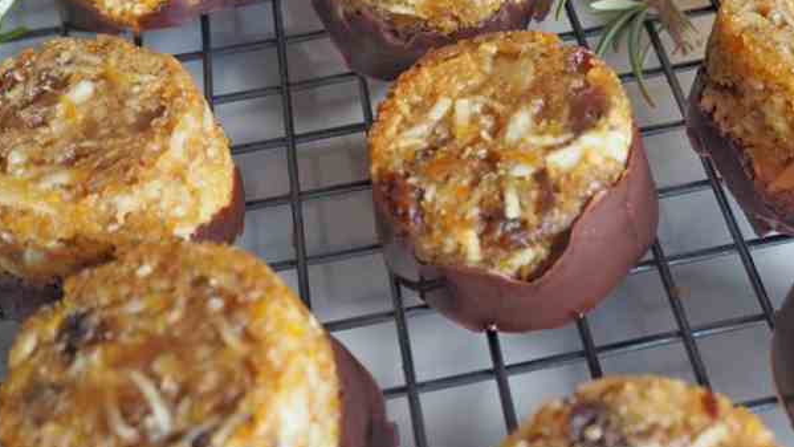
A string stretched from the point at (765, 248) to the chocolate-dipped cookie at pixel (510, 181) would measure 2.4 inches.
In this image, the depth of the chocolate-dipped cookie at pixel (510, 181) is roughly 12.0 inches.
From where the picture was taken, the point at (47, 257) is about 12.3 inches away.
distance from the point at (102, 89) to the point at (533, 295) is roughly 3.3 inches
Seen from the camera, the point at (765, 248) lies at a depth of 13.4 inches.
The distance between the lens and the point at (102, 89) is 12.8 inches.
